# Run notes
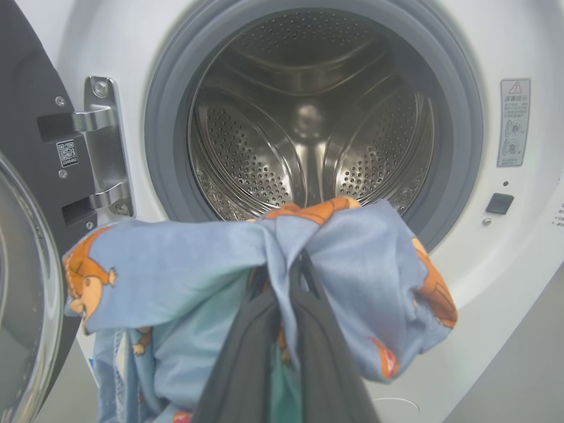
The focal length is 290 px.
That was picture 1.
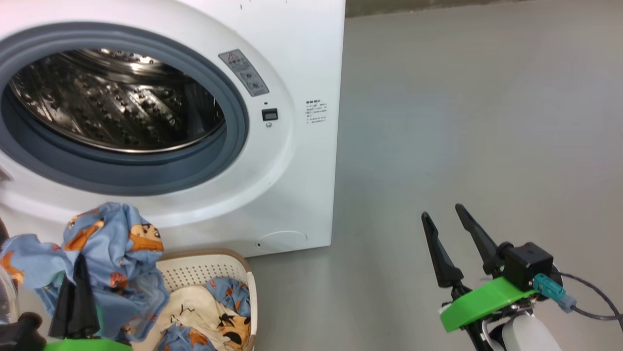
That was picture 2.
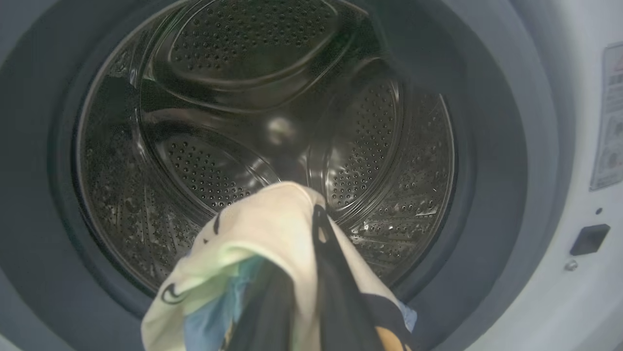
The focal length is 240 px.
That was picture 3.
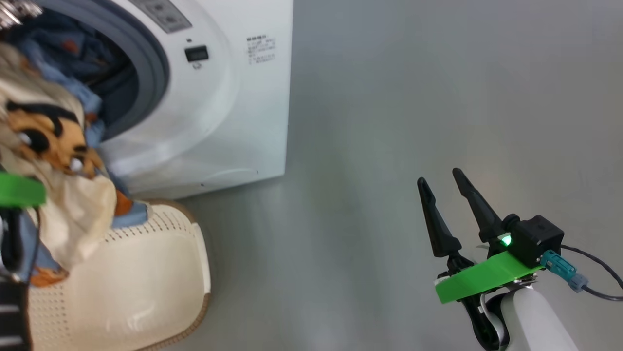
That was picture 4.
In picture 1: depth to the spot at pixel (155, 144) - 0.271m
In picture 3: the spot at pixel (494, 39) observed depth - 0.080m
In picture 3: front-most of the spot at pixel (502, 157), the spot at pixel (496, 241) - the spot at pixel (502, 157)
